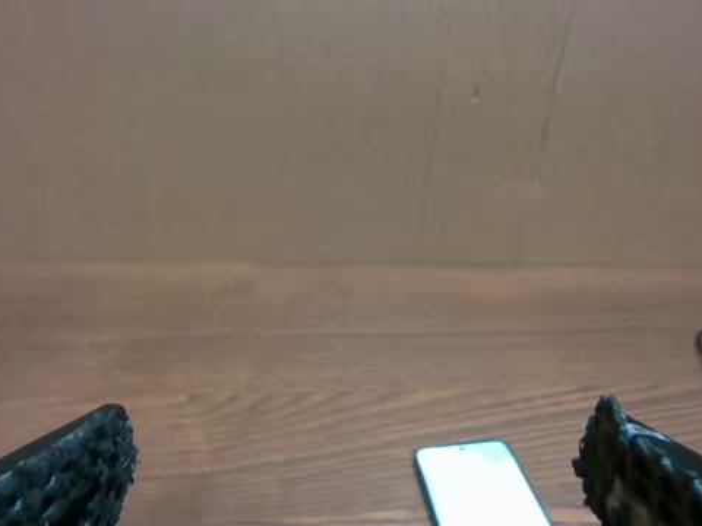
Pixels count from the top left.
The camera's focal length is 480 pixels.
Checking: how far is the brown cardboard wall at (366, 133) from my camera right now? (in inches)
23.0
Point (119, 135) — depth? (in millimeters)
559
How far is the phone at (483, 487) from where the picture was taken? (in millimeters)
327
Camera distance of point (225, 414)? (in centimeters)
39.2
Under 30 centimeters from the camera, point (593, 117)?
no
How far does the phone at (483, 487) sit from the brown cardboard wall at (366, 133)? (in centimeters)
41.3
